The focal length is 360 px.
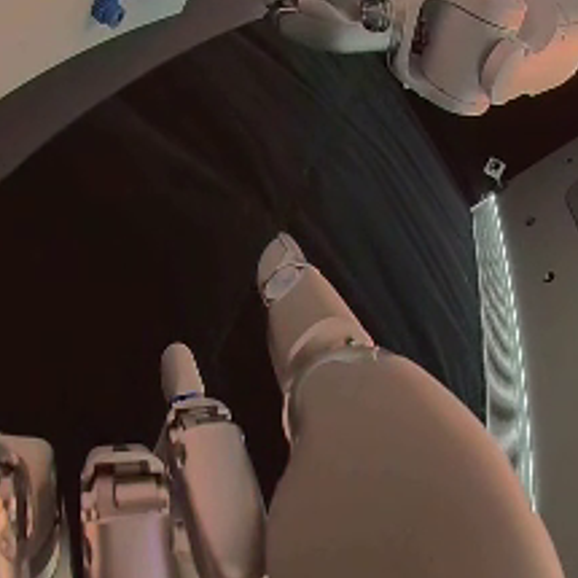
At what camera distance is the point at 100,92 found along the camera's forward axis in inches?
14.76

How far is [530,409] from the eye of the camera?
152.4 centimetres

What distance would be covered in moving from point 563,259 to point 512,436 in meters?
1.046

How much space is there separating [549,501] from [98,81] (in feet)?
5.797

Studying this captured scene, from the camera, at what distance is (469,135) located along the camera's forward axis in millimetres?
2866

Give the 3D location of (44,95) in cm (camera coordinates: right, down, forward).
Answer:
(-21.4, -15.4, 28.0)

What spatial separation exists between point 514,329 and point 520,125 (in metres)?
1.592

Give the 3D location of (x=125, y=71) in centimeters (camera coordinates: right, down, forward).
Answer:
(-18.9, -21.8, 39.7)

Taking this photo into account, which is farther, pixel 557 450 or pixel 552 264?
pixel 552 264

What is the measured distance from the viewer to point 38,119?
292mm

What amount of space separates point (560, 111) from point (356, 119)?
6.490 ft

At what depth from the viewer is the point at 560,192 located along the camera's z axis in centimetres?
226.8

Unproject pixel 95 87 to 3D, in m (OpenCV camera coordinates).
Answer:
(-0.205, -0.187, 0.357)

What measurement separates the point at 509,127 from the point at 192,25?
120.33 inches

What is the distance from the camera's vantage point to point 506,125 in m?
2.693

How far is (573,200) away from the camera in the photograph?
210.5cm

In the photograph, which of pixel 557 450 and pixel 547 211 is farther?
pixel 547 211

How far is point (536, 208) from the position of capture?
2.395m

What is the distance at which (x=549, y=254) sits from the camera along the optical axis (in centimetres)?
203.5

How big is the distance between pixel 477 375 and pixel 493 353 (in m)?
0.218
